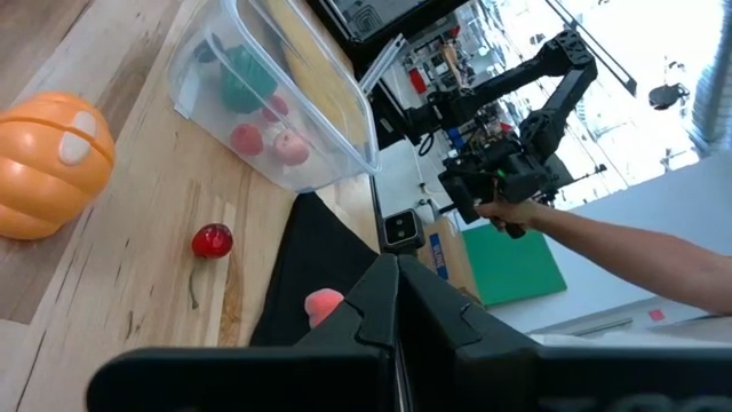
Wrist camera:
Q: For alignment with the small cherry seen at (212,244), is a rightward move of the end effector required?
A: No
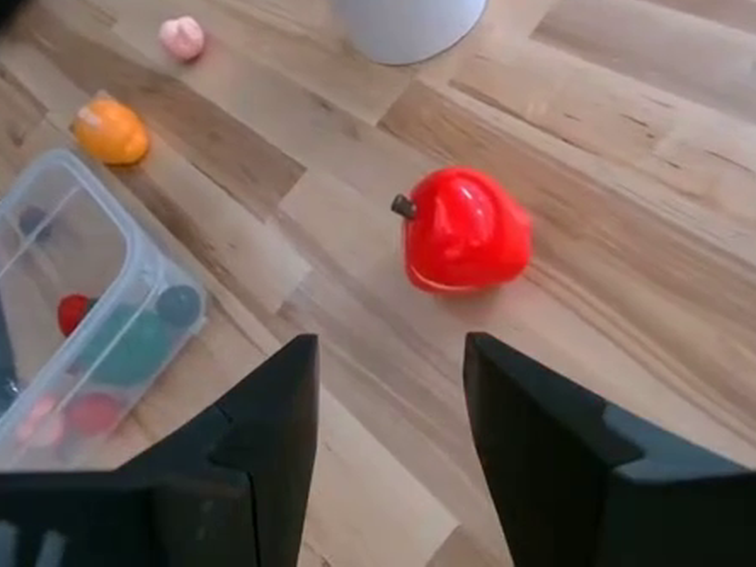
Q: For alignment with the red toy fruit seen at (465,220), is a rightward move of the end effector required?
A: Yes
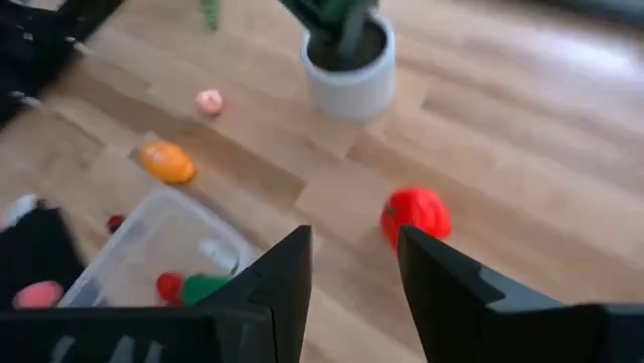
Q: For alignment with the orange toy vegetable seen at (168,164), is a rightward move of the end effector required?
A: No
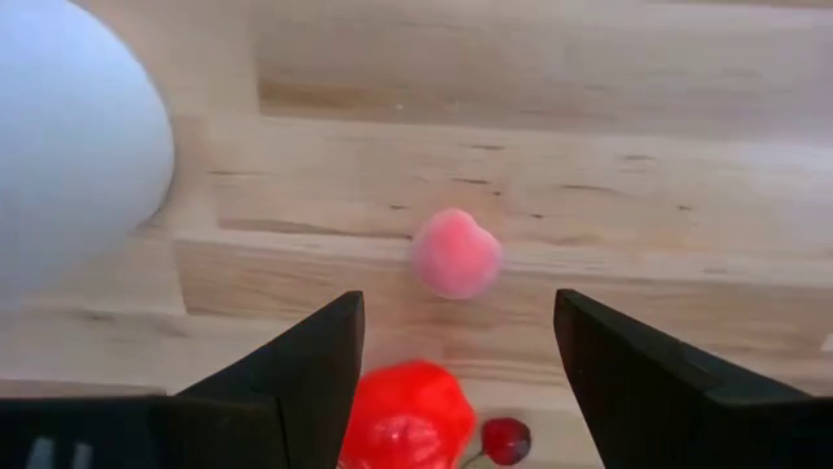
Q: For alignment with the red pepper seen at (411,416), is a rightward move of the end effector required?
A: No
